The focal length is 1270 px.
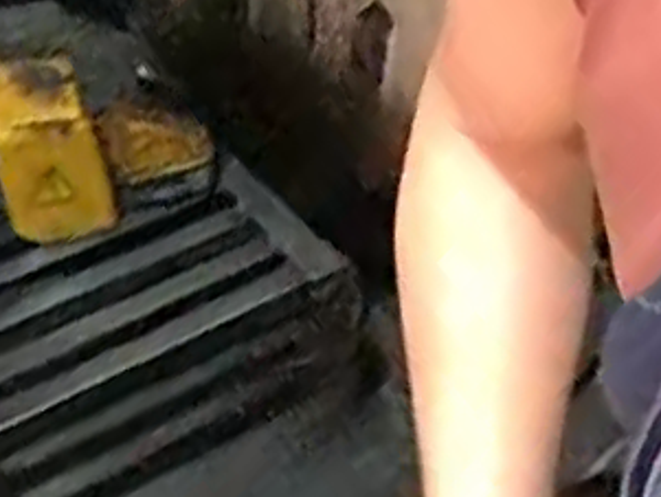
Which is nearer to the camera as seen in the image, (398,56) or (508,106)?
(508,106)

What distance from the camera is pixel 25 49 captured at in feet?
4.28

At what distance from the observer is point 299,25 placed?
1.43 metres

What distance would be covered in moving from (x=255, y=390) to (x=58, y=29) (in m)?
0.43

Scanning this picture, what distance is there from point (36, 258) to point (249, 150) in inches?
9.95

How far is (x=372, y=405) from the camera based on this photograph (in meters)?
1.37

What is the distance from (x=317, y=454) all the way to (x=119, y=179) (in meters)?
0.36

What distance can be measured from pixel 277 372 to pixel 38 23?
0.44 m

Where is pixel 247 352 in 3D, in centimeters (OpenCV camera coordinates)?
(-8.6, 10.7, 129.8)

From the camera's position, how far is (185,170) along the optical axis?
1319mm

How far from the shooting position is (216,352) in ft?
4.15

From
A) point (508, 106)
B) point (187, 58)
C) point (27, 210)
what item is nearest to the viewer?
point (508, 106)

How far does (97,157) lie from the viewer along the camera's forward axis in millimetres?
1256

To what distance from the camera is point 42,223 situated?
125.6 cm

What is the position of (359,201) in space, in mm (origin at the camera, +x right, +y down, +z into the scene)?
(31, -52, 1393)

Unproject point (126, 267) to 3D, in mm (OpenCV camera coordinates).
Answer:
(-206, 19, 1269)

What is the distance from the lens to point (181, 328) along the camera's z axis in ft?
4.07

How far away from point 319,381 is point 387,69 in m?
0.36

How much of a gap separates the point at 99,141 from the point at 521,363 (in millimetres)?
864

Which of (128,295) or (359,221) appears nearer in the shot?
(128,295)

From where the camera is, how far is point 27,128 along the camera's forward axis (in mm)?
1204

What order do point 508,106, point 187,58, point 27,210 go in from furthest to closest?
point 187,58 → point 27,210 → point 508,106

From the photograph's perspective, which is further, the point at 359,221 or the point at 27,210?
the point at 359,221
